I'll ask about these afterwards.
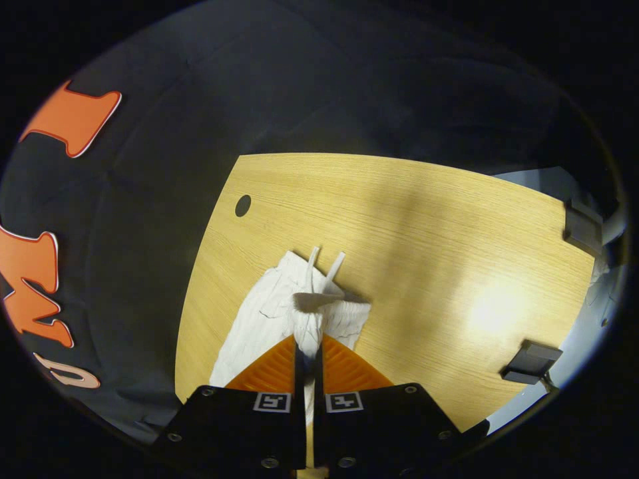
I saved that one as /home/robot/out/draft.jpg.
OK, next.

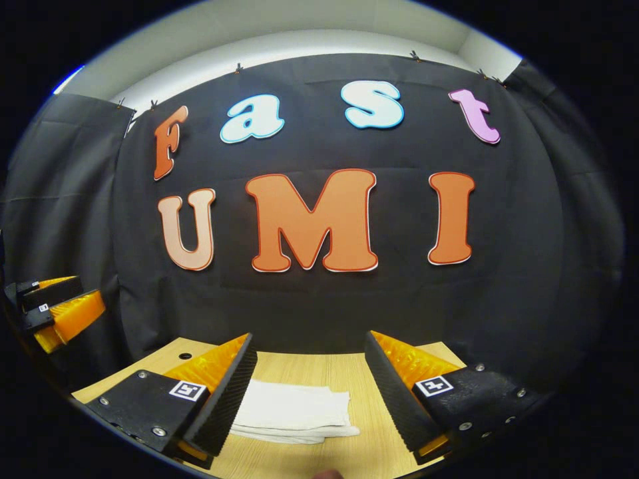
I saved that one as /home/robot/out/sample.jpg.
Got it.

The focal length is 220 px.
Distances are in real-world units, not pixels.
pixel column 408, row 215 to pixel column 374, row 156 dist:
8.3 inches
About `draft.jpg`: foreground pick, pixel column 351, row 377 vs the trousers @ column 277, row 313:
pixel column 351, row 377
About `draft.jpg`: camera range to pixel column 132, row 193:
13.0 inches
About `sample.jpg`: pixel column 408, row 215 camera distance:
22.0 inches
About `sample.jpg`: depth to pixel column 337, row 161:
22.1 inches
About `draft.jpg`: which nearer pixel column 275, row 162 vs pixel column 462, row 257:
pixel column 462, row 257
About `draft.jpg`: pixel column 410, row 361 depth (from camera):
8.0 inches
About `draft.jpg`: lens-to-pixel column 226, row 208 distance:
20.1 inches
